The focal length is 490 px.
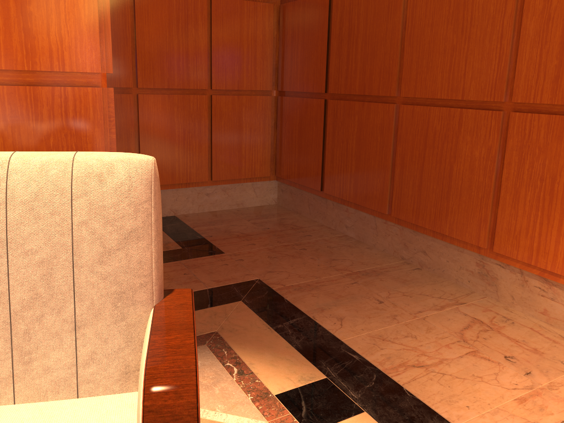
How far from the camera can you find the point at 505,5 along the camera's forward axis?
8.11 feet

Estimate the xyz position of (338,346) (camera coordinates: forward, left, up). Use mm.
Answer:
(2204, -255, -699)

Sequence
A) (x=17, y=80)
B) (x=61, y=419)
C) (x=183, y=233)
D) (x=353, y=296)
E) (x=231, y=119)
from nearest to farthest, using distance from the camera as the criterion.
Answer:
(x=61, y=419), (x=17, y=80), (x=353, y=296), (x=183, y=233), (x=231, y=119)

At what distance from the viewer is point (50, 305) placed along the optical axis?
1.19m

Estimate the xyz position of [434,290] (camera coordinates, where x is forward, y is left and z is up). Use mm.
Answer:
(2847, -888, -575)

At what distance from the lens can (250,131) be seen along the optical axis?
445cm

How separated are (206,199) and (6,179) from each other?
3260 mm

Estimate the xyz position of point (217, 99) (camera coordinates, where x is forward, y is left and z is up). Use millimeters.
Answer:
(4230, 556, 797)

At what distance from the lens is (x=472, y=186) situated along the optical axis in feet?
8.99

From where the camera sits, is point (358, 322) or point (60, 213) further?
point (358, 322)

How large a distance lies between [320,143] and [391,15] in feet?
3.86

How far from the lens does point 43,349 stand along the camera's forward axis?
119 centimetres

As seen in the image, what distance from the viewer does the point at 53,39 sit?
5.22ft

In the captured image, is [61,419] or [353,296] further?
[353,296]

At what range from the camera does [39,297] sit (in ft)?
3.87

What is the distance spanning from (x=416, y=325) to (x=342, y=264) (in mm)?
857

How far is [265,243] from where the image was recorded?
11.8 ft

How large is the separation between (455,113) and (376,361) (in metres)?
1.49

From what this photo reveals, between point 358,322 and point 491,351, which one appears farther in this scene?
point 358,322

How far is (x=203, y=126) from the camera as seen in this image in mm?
4213

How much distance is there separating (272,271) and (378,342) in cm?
97

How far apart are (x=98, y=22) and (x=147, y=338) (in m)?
1.12

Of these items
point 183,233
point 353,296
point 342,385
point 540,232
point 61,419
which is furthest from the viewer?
point 183,233
